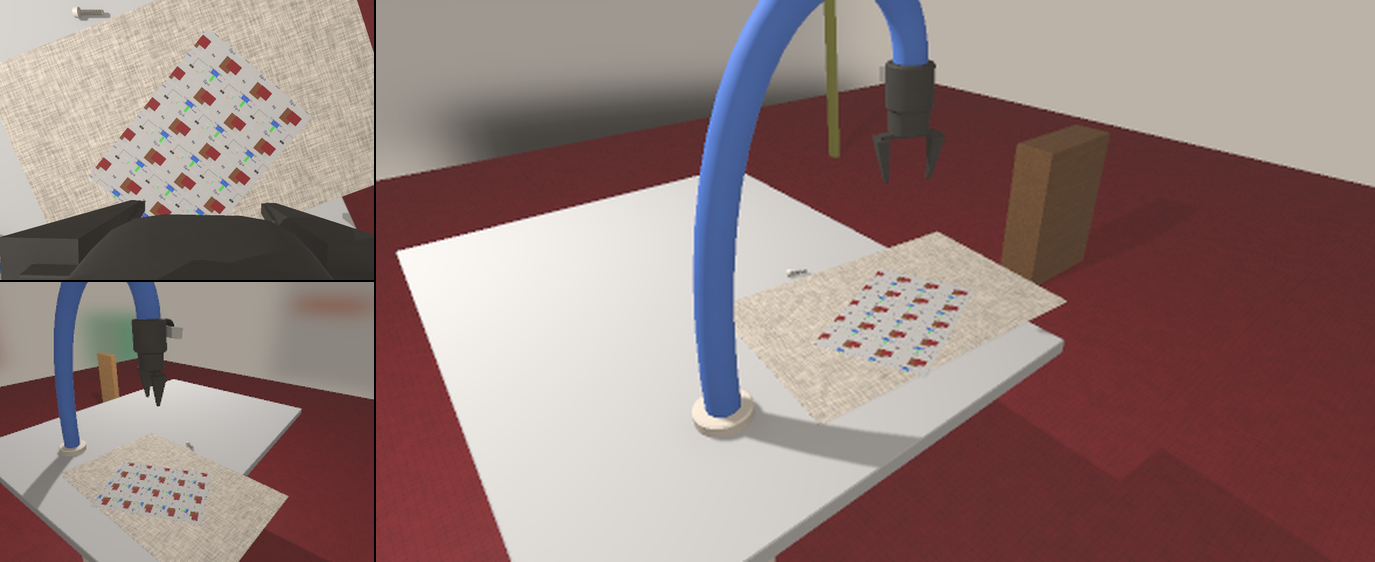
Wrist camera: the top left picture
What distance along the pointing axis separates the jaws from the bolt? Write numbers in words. two hundred sixty millimetres
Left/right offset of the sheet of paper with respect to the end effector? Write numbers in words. three millimetres to the left
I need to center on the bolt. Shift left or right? left
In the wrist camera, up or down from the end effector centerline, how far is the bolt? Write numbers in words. two hundred three millimetres up
